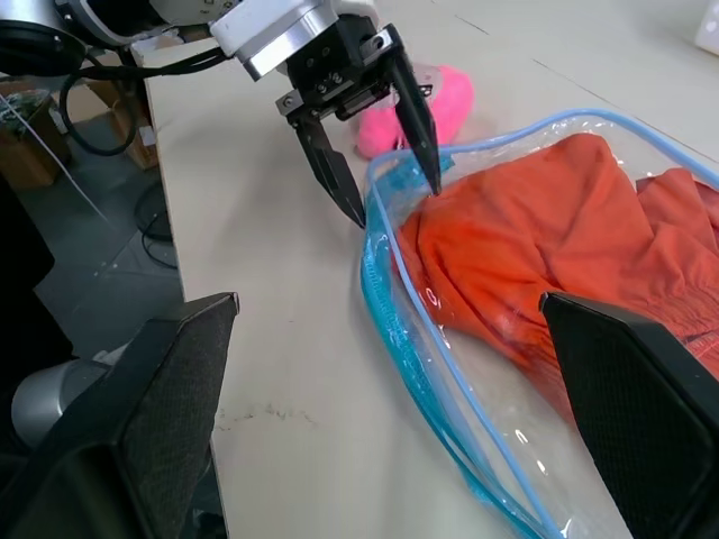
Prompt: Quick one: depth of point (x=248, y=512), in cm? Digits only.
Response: 19.7

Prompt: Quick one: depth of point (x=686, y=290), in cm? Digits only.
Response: 21.8

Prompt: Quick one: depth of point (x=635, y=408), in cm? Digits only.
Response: 6.9

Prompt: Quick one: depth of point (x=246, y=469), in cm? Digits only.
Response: 21.0

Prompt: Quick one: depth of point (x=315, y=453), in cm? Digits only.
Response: 21.1

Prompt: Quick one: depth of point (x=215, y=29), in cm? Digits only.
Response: 18.0

